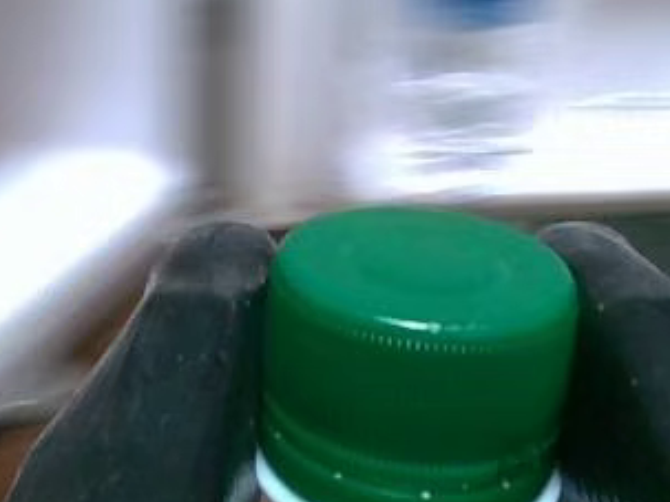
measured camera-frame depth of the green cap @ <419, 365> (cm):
7.0
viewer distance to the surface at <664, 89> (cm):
57.2
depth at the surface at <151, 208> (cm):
52.7
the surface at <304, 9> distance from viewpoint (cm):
48.9
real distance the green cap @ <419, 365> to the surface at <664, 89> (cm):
55.4
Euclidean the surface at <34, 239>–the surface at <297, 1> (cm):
19.3
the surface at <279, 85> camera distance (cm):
51.8
